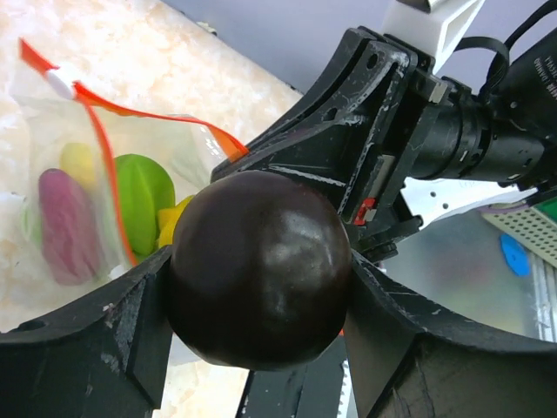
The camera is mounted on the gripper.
Prompt: What depth would a depth sensor at the camera report for the brown ball at (258, 268), in millimetres? Format: JSON
Response: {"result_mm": 102}

Prompt: What depth would a depth sensor at the camera report for the spot at (549, 176), in millimetres? Format: JSON
Response: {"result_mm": 270}

Prompt: What depth would a depth sensor at the camera report for the spot at (534, 72), in millimetres? Format: JSON
Response: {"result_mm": 206}

Prompt: What depth would a depth sensor at the camera report for the spot at (367, 38), in millimetres? Format: JSON
Response: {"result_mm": 204}

Prompt: What depth would a depth sensor at the camera report for the spot at (129, 324), in millimetres? Format: JSON
Response: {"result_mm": 88}

Prompt: What depth would a depth sensor at the camera report for the spot at (157, 74), in millimetres? Format: JSON
Response: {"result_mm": 507}

